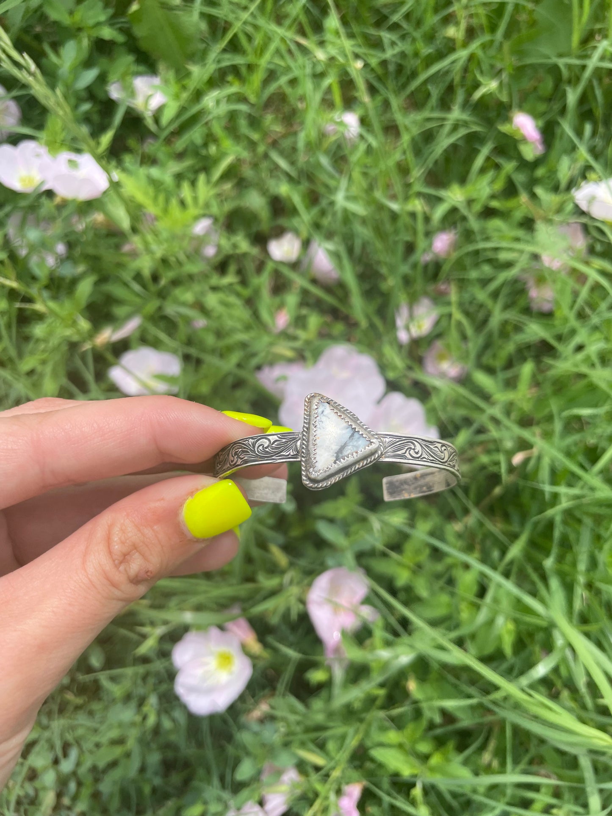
Could a parallel gripper set to 1 inch close around the triangular white stone? (yes/no)
Answer: Yes
Tell me the distance from the viewpoint to the triangular white stone. (in inches) Round it.
Answer: 7
